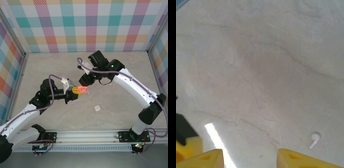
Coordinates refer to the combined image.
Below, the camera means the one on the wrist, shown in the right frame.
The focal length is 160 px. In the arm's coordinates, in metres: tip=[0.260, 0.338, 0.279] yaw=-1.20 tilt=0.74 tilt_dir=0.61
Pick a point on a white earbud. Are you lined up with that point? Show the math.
White earbud: at (314, 140)
Going straight down, the gripper lands at: (275, 143)
Offset right in the image: about 0.081 m
Offset up in the image: about 0.006 m
Image right, in the arm's axes = (cos(yaw), sin(yaw)) = (cos(-1.20), sin(-1.20)) = (0.362, -0.932)
Image up, in the arm's axes = (-sin(yaw), cos(yaw)) = (0.932, 0.362)
Move = offset right * image right + offset up * image up = 0.081 * (0.362, -0.932) + 0.006 * (0.932, 0.362) = (0.035, -0.073) m
Target = tip + move = (0.260, 0.338) + (0.035, -0.073) = (0.295, 0.265) m
Length of the move = sqrt(0.035^2 + (-0.073)^2) = 0.081 m
Lined up (within 0.02 m)? 0.081 >= 0.02, so no
